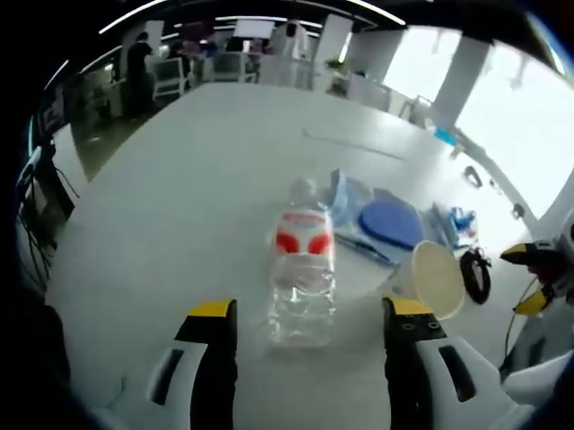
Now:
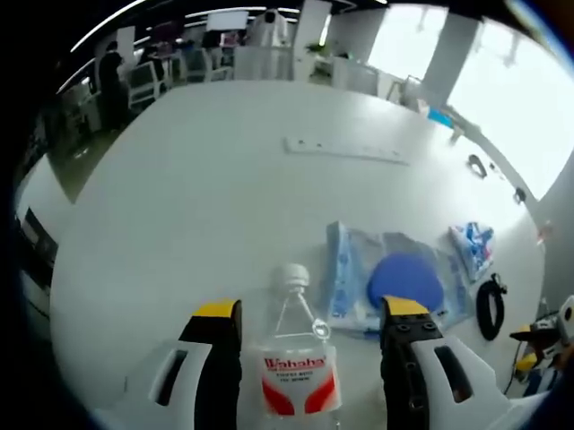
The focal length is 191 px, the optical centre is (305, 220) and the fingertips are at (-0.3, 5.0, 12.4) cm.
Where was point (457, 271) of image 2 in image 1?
[436, 228]
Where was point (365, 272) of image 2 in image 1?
[358, 207]
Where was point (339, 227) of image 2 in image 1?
[340, 172]
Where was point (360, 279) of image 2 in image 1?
[354, 210]
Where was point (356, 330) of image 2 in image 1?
[349, 239]
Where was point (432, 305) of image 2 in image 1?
[412, 242]
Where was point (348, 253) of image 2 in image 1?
[345, 191]
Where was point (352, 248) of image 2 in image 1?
[348, 191]
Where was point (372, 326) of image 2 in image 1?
[363, 240]
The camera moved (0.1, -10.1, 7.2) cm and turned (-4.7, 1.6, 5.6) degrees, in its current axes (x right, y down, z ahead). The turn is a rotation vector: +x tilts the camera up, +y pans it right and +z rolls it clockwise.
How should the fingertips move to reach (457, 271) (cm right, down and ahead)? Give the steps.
Match in image 1: (436, 228)
Lens distortion: too large to triangulate
Depth by eye ~ 20.1 cm
Right of the camera ~ 21.8 cm
Down from the camera ~ 7.4 cm
Offset = (right, down, depth) - fingertips = (21.8, 7.4, 20.1) - (-0.3, 5.0, 12.4) = (22.1, 2.4, 7.7) cm
Between the fingers? no
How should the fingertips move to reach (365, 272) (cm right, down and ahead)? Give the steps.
Match in image 1: (358, 207)
Lens distortion: small
Corrected for the turn = (358, 207) rotated by (4.7, -1.6, -5.6) degrees = (351, 186)
Shift in y = 186 - 272 = -86 px
Pixels from centre = 186 - 220 = -34 px
Depth = (focal length * move down - pixels from centre * move ahead) / shift = (191 * (-10.1) - (-34) * 7.2) / (-86) = (-1929.1 - (-244.8)) / (-86) = -1684.3 / (-86) = 19.6 cm
Right of the camera ~ 6.5 cm
Down from the camera ~ 5.7 cm
Offset = (right, down, depth) - fingertips = (6.5, 5.7, 19.6) - (-0.3, 5.0, 12.4) = (6.8, 0.7, 7.2) cm
Between the fingers? no
